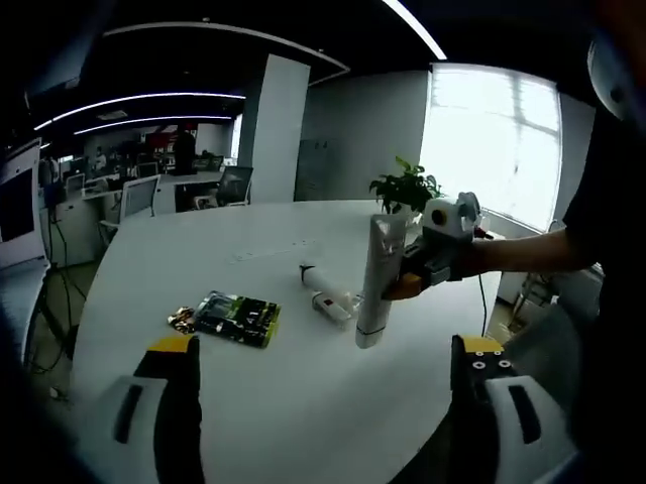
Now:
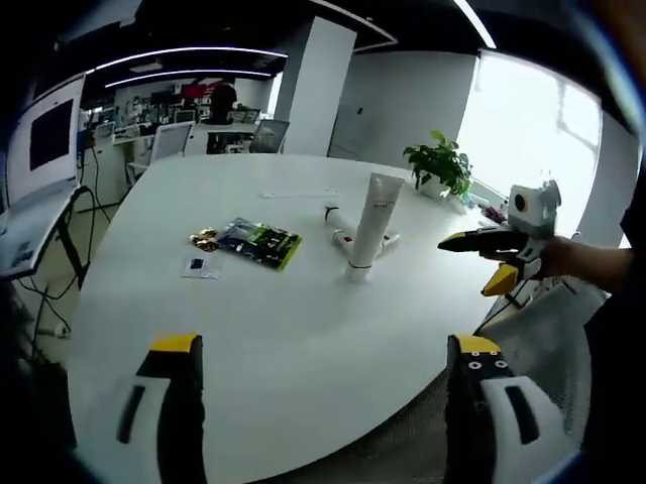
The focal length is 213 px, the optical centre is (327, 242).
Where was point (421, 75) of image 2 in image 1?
[377, 99]
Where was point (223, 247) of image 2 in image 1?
[202, 328]
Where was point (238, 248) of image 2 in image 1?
[218, 328]
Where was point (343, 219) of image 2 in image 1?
[322, 278]
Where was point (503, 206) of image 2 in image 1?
hidden
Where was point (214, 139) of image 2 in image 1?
[181, 190]
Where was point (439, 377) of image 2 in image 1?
[445, 420]
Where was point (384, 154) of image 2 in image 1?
[350, 189]
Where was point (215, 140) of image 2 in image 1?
[183, 191]
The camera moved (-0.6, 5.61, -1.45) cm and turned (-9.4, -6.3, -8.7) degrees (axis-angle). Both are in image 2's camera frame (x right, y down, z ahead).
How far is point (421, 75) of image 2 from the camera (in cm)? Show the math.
Match in image 1: (377, 99)
Lens distortion: too large to triangulate
Depth ~ 212.8 cm
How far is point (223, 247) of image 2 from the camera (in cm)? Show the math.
Match in image 1: (202, 328)
Lens distortion: too large to triangulate
Depth ~ 35.7 cm
